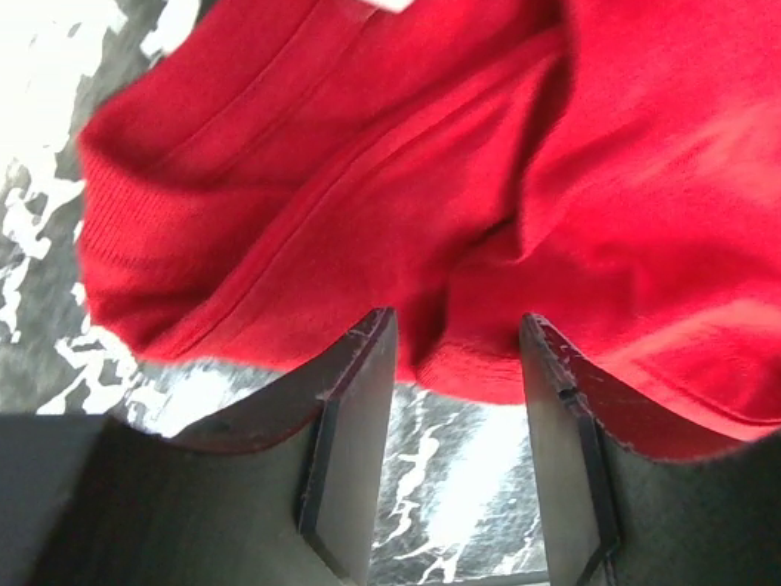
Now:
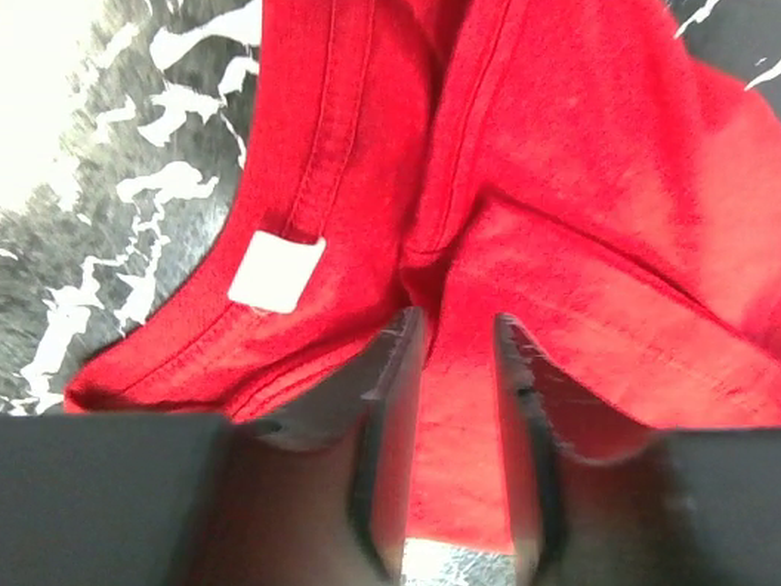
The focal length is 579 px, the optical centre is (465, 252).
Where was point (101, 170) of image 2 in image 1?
out of view
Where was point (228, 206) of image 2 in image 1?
out of view
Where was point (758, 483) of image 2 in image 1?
on the gripper
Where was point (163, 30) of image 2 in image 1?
out of view
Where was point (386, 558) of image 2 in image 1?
on the gripper
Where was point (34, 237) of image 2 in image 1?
out of view
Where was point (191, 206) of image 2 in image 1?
out of view
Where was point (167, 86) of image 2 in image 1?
out of view
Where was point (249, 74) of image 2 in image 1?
out of view
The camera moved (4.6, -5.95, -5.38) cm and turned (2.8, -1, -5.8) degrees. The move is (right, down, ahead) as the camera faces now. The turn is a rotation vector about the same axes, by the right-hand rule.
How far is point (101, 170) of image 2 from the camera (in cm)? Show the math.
Same point in image 1: out of view, so can't triangulate
Depth ≈ 14.7 cm
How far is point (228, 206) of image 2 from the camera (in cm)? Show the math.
Same point in image 1: out of view, so can't triangulate
Depth ≈ 16.2 cm
